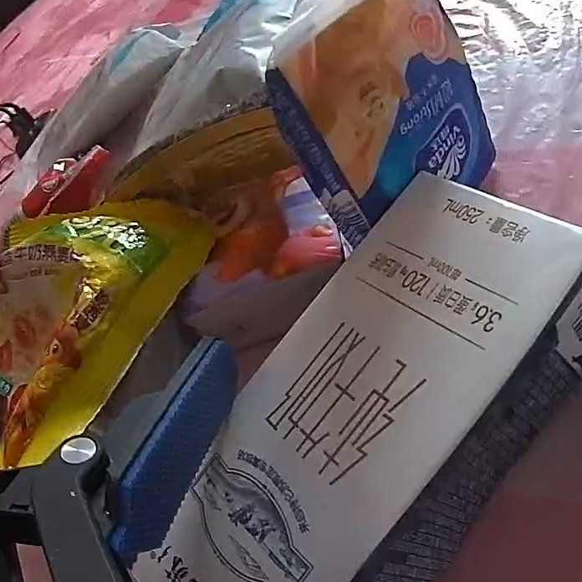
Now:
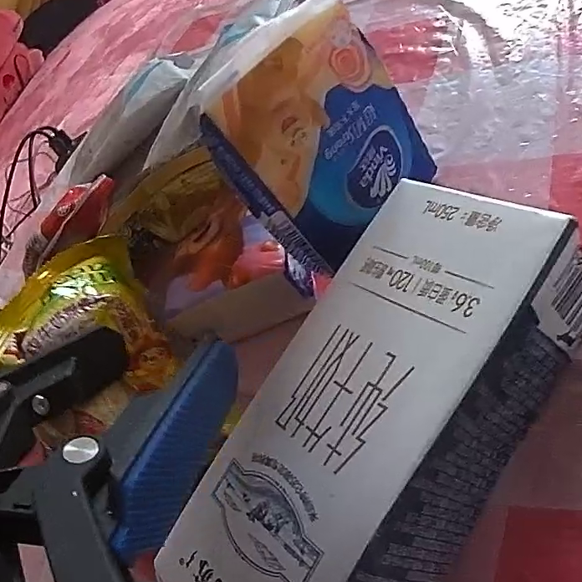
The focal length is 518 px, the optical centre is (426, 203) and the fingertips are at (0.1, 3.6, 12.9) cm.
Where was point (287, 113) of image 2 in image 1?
[366, 79]
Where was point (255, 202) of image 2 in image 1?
[320, 178]
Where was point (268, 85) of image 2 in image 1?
[348, 45]
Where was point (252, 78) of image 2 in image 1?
[332, 34]
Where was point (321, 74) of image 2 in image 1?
[402, 40]
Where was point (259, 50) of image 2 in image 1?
[338, 4]
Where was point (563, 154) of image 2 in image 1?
out of view
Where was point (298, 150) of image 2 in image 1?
[374, 122]
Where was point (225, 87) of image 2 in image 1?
[301, 41]
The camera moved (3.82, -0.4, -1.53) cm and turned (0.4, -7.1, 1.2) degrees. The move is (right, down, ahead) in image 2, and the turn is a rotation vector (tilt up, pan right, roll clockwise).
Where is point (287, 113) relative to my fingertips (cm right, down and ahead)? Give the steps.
In image 1: (366, 79)
Lens distortion: small
With the camera's turn undone = (366, 79) rotated by (-0.4, 7.1, -1.2) degrees = (428, 84)
Parallax in x = 428 - 287 = 141 px
Pixels from centre = 428 - 426 = 2 px
Depth = (focal length · move right - pixels from centre · move ahead) / parallax = (518 · 3.82 - 2 · (-1.53)) / 141 = (1978.76 - (-3.06)) / 141 = 1981.82 / 141 = 14.1 cm
Right of the camera ≈ -3.9 cm
Down from the camera ≈ -2.5 cm
Offset = (right, down, depth) - fingertips = (-3.9, -2.5, 14.1) - (0.1, 3.6, 12.9) = (-4.0, -6.1, 1.2) cm
Is that point where the fingertips would close? no
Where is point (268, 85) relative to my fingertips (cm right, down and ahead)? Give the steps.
In image 1: (348, 45)
Lens distortion: small
With the camera's turn undone = (348, 45) rotated by (-0.4, 7.1, -1.2) degrees = (410, 52)
Parallax in x = 410 - 268 = 142 px
Pixels from centre = 410 - 426 = -16 px
Depth = (focal length · move right - pixels from centre · move ahead) / parallax = (518 · 3.82 - (-16) · (-1.53)) / 142 = (1978.76 - 24.48) / 142 = 1954.28 / 142 = 13.8 cm
Right of the camera ≈ -4.4 cm
Down from the camera ≈ -3.3 cm
Offset = (right, down, depth) - fingertips = (-4.4, -3.3, 13.8) - (0.1, 3.6, 12.9) = (-4.5, -6.9, 0.9) cm
Is that point where the fingertips would close? no
